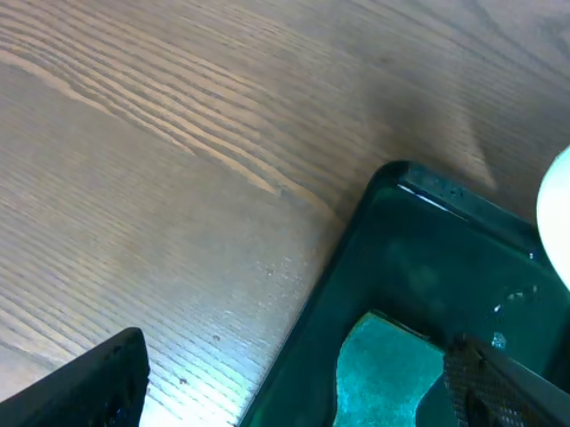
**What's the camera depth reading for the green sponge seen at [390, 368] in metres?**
approx. 0.253 meters

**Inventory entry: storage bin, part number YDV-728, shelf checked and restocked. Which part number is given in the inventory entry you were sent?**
YDV-728

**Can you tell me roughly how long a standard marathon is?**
A standard marathon is about 42.2 kilometres long.

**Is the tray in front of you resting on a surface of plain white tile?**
No, the tray is resting on a brown surface with a wood grain pattern.

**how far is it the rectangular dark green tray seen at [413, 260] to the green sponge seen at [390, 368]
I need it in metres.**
approx. 0.084 meters

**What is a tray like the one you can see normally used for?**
A tray is normally used for holding or carrying things together.

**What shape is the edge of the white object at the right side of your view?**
The visible edge of the white object is curved, as if it were round.

